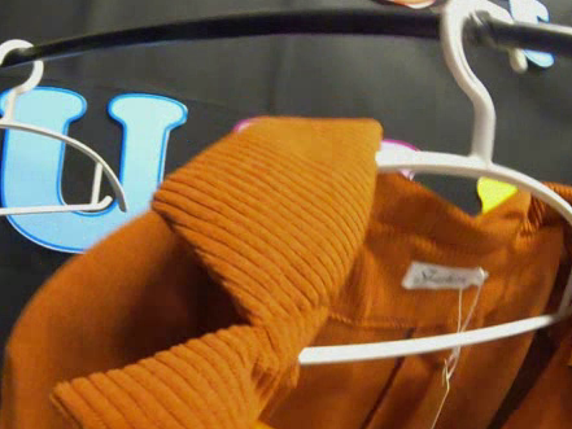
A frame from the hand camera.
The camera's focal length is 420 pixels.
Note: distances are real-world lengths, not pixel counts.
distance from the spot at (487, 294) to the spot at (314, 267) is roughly 16 centimeters
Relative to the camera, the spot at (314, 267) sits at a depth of 10 centimeters.
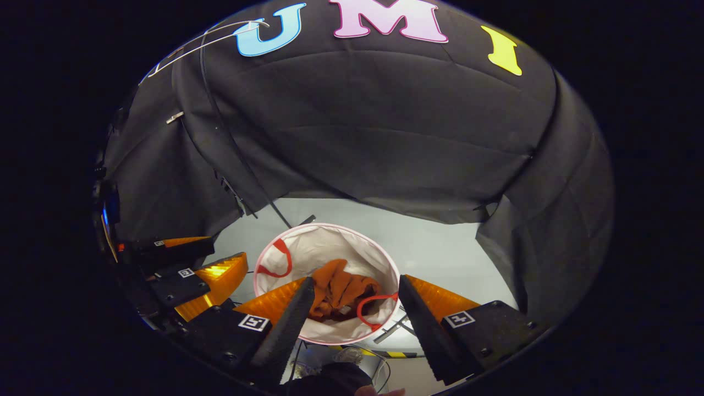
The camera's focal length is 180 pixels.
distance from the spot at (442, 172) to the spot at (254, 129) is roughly 92 centimeters
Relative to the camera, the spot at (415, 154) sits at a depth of 66 centimeters.
